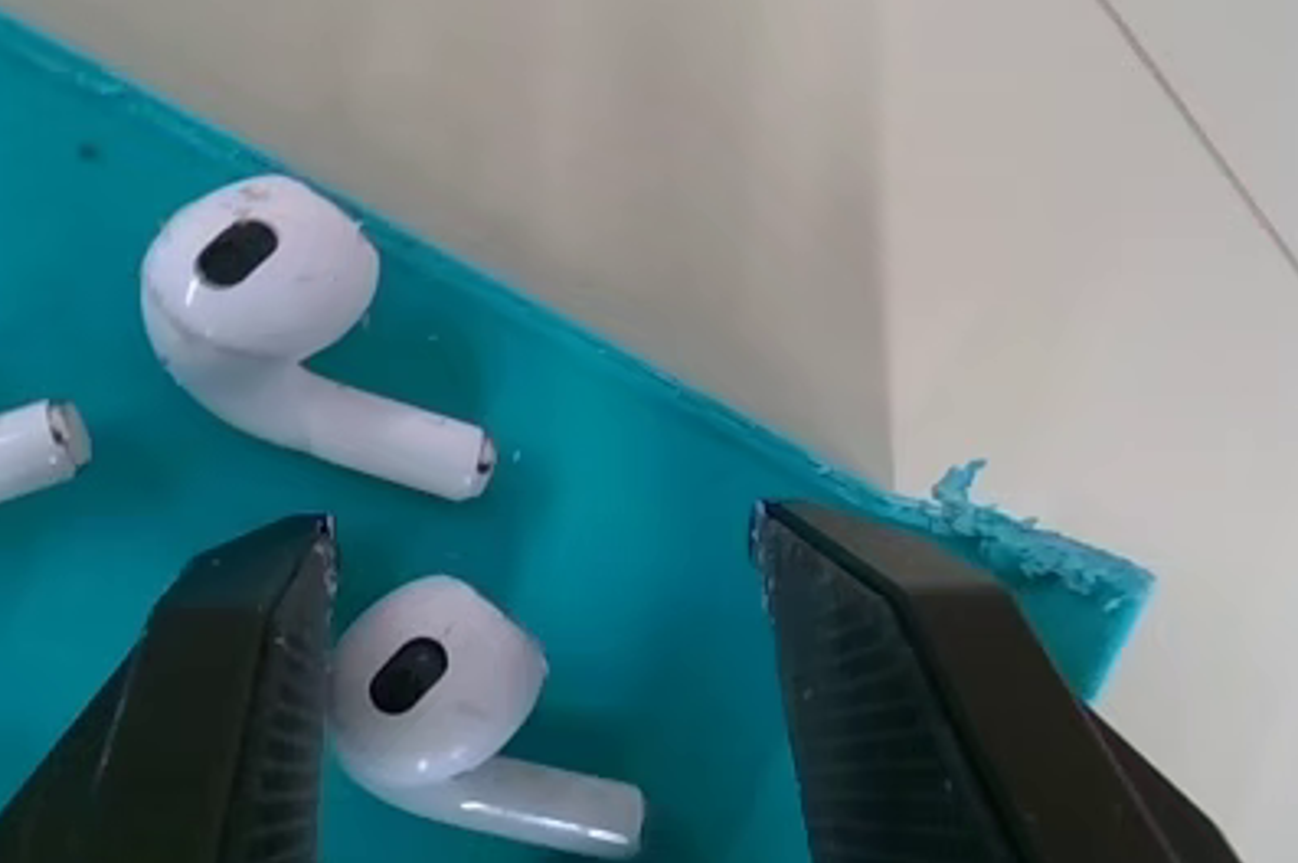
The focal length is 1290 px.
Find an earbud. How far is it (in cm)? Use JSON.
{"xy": [439, 681], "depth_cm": 10.3}
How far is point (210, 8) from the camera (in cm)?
11.7
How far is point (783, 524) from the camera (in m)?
0.09
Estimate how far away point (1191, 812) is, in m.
0.06
